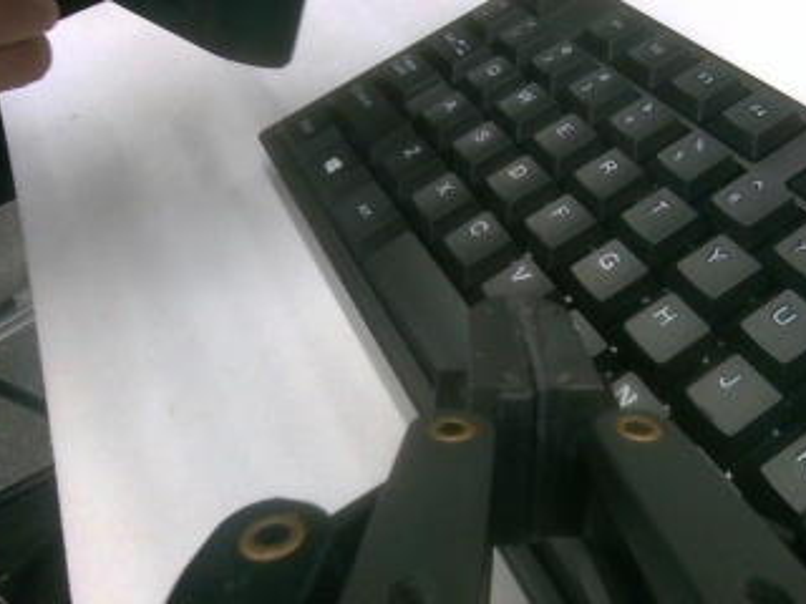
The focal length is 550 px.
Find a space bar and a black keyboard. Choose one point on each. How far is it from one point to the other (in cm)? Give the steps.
Space bar: pixel (424, 303), depth ≈ 13.6 cm
Black keyboard: pixel (557, 159), depth ≈ 14.8 cm
Gap in the image plane ≈ 5.2 cm
Depth gap = 14.8 − 13.6 = 1.2 cm
Distance = √(gap in the image plane² + depth gap²) = √(5.2² + 1.2²) = 5.3 cm
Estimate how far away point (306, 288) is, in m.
0.168
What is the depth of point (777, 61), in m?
0.183
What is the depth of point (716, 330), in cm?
11.8
